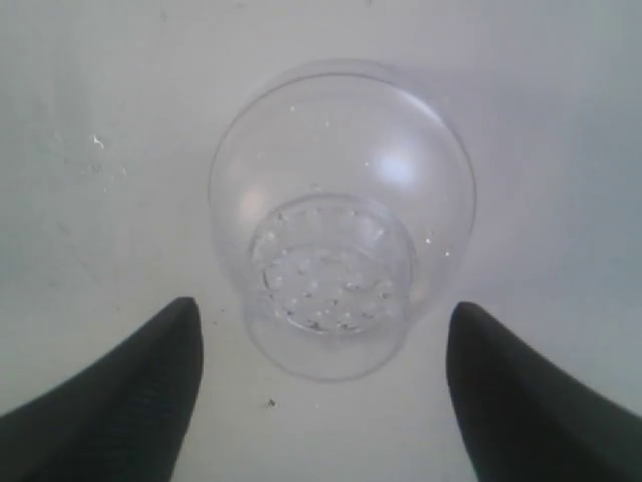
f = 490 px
Question: Give the depth of pixel (65, 333) relative to the camera. I need it in m. No need to be exact.
Answer: ~0.21 metres

Question: Give the depth of pixel (231, 348) relative to the camera. I need it in m. No need to be exact.
Answer: ~0.20 metres

Question: Give the depth of pixel (97, 66) relative to the camera. I need it in m. No need to be exact.
Answer: ~0.16 metres

Question: Give the depth of pixel (367, 213) relative to the camera. I need it in m. No need to be exact.
Answer: ~0.17 metres

Question: Give the depth of pixel (298, 136) relative to the camera. I need it in m. No need to be exact.
Answer: ~0.16 metres

